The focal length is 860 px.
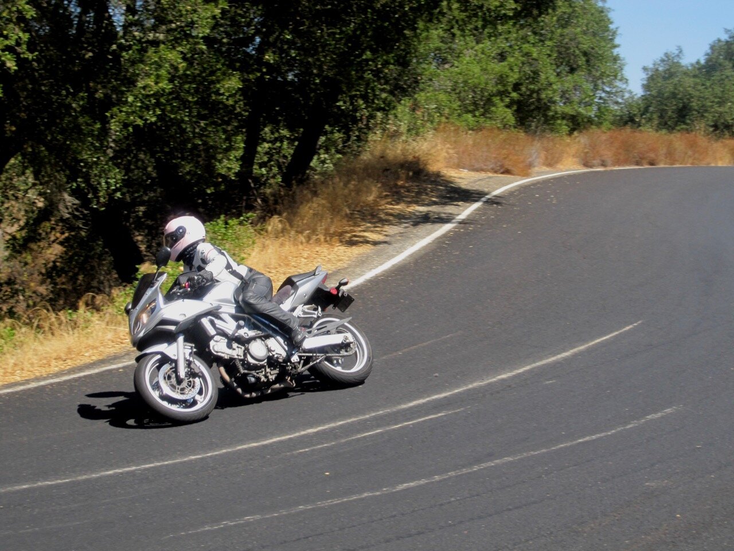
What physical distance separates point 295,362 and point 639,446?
3.04m

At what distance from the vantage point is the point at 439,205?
17.3 meters

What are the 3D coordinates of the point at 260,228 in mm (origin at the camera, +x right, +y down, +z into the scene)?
(-1811, -791, 14586)

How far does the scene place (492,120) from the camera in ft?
97.5

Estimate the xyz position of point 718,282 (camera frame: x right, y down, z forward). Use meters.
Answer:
(4.75, 0.09, 11.64)

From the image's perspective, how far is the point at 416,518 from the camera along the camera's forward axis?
203 inches

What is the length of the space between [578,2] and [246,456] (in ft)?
111

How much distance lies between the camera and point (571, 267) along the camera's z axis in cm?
1253

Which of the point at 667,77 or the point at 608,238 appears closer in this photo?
the point at 608,238

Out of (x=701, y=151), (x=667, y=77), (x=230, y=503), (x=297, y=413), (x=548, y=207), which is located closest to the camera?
(x=230, y=503)

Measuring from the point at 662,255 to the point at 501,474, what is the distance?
8425 mm

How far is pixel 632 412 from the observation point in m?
7.02

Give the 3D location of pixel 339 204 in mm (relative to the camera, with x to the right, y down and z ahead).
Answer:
(-508, -1322, 16078)

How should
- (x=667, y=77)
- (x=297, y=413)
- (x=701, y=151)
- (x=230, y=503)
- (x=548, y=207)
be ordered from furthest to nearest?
(x=667, y=77), (x=701, y=151), (x=548, y=207), (x=297, y=413), (x=230, y=503)

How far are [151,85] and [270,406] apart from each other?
716cm

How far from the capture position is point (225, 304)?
7504 millimetres

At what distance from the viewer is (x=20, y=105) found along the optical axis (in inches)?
537

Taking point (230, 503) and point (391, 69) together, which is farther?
point (391, 69)

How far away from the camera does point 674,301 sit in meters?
10.7

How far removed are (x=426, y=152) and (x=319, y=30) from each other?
210 inches

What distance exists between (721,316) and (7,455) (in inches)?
304

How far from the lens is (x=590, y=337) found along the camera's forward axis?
366 inches

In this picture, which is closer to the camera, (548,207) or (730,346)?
(730,346)
